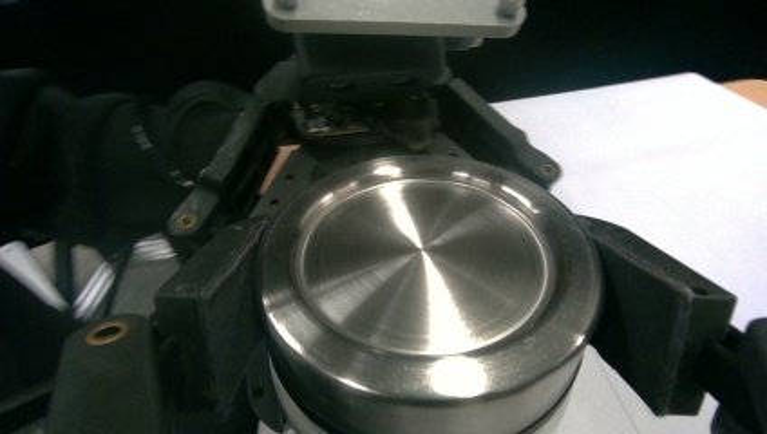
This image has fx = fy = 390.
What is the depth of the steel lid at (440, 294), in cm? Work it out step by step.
True size: about 6.1 cm
Opposite edges: (263, 294), (599, 294)
Size in pixels = 599 - 263 = 336 px
Distance from the camera = focal length * true size / size in pixels = 390 * 6.1 / 336 = 7.1 cm
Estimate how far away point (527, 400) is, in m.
0.062
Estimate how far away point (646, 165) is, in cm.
36.1
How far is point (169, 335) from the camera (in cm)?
6.4
